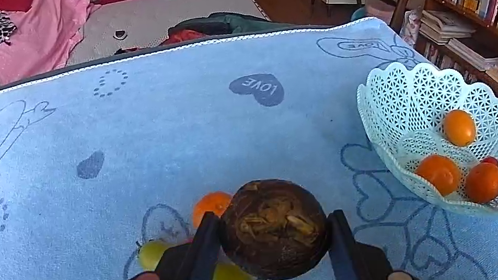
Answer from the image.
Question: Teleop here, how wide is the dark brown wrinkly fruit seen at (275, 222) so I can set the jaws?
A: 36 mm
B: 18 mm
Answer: A: 36 mm

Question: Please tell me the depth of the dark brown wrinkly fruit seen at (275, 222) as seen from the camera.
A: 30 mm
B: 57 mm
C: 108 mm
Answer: C: 108 mm

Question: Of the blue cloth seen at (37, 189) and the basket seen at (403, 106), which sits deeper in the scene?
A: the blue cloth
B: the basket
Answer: B: the basket

